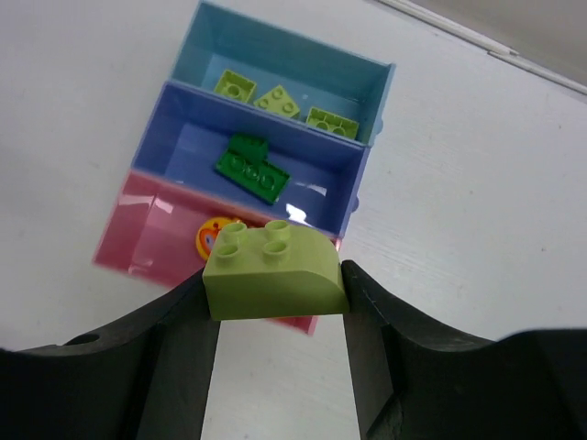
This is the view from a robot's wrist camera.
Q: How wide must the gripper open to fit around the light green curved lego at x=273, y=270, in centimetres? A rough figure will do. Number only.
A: 5
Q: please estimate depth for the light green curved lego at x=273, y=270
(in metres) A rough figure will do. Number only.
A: 0.12
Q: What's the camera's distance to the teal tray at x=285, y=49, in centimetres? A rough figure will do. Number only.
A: 32
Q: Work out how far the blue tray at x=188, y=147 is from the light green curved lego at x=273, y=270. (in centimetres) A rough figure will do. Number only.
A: 26
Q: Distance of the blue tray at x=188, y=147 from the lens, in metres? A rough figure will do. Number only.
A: 0.34
